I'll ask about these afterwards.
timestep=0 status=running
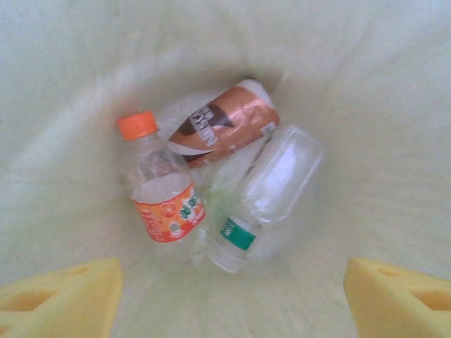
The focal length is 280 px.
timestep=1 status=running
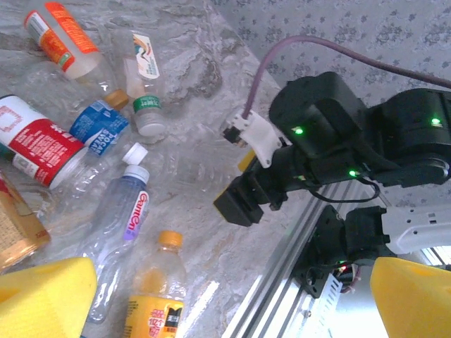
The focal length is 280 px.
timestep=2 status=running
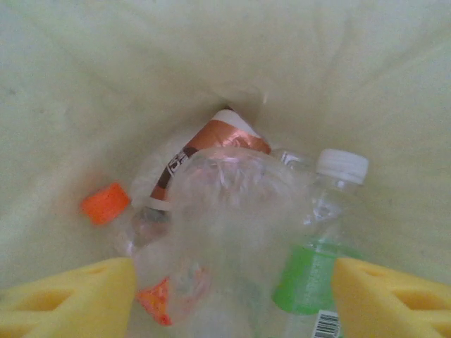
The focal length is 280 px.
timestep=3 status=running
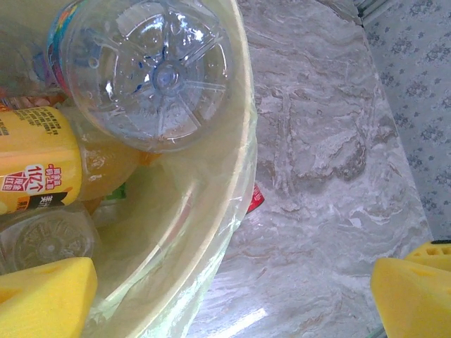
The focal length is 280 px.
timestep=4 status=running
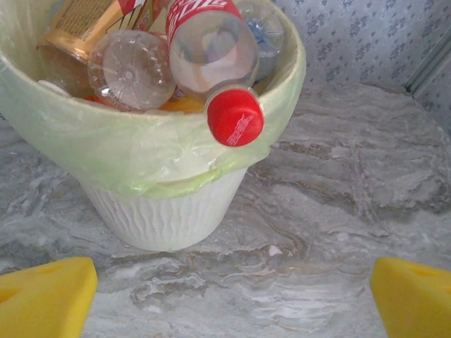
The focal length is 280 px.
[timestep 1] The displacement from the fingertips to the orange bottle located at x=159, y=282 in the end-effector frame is 8.1 cm left, 17.6 cm down and 15.5 cm forward.
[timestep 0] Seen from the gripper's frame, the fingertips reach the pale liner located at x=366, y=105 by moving 9.8 cm right, 2.7 cm up and 13.3 cm forward.
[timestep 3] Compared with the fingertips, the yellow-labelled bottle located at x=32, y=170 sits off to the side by 10.3 cm left.
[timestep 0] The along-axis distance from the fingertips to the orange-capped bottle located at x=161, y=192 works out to 12.8 cm.
